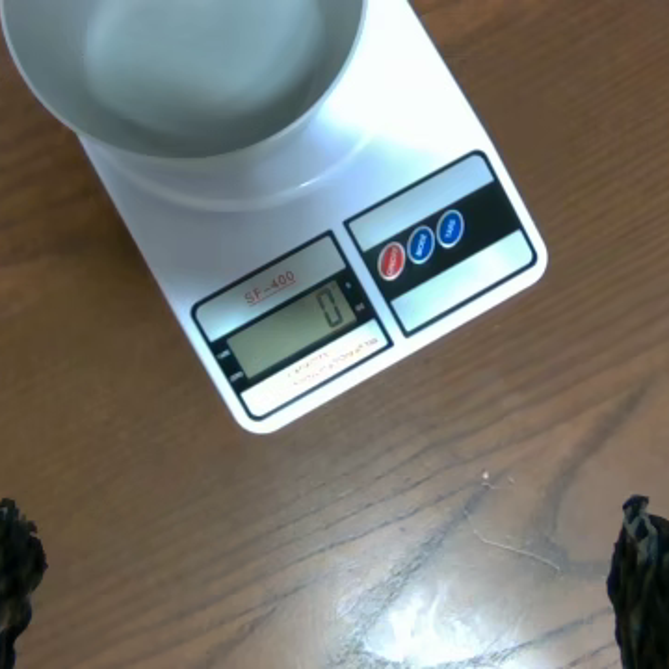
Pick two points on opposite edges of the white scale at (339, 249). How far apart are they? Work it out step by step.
Real size ~ 15.0 cm
Opposite edges: (163, 293), (478, 122)
Apparent size = sqrt((478 - 163)**2 + (293 - 122)**2) = 358 px
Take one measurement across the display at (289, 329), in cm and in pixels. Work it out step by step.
Real size ~ 5.1 cm
Opposite edges: (236, 359), (345, 299)
Apparent size = sqrt((345 - 236)**2 + (359 - 299)**2) = 124 px
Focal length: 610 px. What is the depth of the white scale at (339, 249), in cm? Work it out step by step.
Distance = focal length * real size / apparent size = 610 * 15.0 / 358 = 25.6 cm
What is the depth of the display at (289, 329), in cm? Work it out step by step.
Distance = focal length * real size / apparent size = 610 * 5.1 / 124 = 25.1 cm
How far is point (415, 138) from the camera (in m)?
0.254
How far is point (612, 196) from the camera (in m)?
0.277
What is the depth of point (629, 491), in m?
0.267
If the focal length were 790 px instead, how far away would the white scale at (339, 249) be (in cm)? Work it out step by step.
Distance = focal length * real size / apparent size = 790 * 15.0 / 358 = 33.1 cm
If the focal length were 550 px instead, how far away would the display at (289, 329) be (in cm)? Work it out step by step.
Distance = focal length * real size / apparent size = 550 * 5.1 / 124 = 22.6 cm
